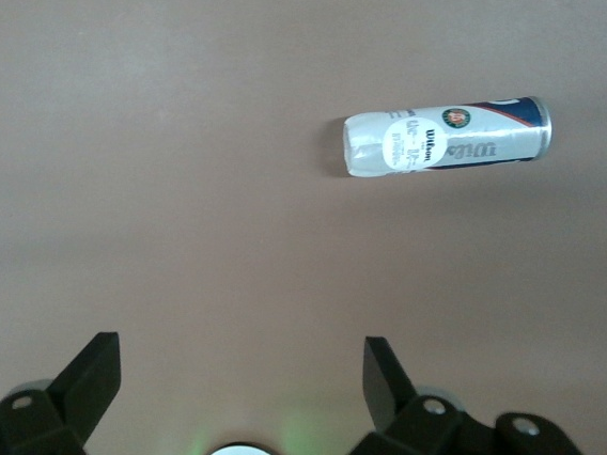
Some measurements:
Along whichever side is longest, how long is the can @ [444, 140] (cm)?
approximately 22.1 centimeters
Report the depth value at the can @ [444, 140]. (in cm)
approximately 44.9 centimeters
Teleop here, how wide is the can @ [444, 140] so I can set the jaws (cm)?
approximately 6.9 centimeters
